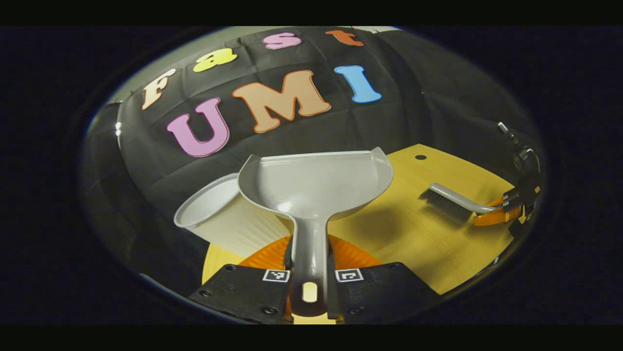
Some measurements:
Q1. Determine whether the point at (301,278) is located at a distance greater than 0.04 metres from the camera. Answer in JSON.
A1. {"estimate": true}

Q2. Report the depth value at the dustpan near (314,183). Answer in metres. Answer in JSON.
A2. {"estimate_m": 0.20}

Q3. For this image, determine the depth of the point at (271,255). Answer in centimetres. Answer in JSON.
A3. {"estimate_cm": 10}

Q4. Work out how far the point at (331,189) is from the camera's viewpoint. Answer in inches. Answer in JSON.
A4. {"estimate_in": 7}

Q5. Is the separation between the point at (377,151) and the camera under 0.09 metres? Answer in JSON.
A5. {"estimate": false}

